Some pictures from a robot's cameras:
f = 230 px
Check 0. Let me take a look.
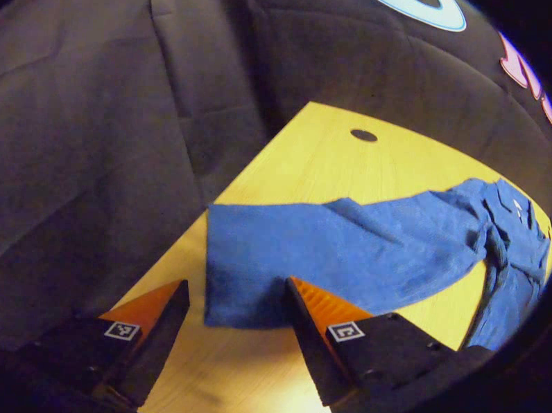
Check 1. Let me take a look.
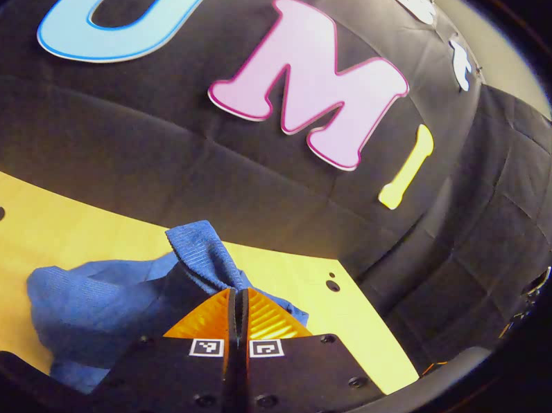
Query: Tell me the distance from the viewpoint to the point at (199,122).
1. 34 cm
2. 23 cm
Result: 1
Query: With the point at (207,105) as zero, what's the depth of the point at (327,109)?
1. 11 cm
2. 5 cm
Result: 2
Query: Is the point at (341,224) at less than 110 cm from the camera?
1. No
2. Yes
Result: 2
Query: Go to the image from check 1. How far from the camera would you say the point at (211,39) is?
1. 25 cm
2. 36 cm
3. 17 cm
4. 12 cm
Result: 1
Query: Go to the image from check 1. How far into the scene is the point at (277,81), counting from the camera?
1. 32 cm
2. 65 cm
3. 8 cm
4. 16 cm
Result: 1
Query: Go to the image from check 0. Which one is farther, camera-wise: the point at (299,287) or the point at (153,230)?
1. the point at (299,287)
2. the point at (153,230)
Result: 2
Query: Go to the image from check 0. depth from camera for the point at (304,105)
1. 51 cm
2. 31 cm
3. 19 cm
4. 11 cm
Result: 1
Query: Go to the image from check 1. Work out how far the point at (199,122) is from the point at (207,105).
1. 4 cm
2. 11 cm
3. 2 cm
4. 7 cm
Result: 1
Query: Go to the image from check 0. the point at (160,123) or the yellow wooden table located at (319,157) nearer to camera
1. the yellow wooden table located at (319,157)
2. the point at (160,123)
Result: 1
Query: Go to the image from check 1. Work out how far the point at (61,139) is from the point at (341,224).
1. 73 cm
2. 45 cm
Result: 1
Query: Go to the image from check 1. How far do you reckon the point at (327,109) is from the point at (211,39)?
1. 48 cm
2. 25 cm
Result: 2
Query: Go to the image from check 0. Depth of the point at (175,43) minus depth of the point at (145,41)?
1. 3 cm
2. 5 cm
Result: 2
